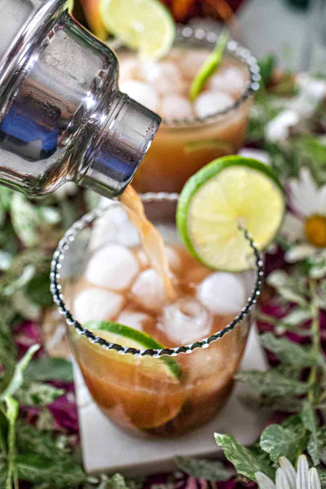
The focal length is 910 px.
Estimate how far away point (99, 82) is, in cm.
33.4
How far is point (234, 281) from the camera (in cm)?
39.7
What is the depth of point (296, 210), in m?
0.482
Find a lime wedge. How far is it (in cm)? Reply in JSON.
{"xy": [229, 210], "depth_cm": 40.1}
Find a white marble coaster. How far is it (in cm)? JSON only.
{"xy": [163, 450], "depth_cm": 39.5}
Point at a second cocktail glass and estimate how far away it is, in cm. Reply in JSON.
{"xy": [200, 117], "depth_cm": 45.9}
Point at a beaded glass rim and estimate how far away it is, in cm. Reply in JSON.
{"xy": [119, 347], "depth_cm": 34.7}
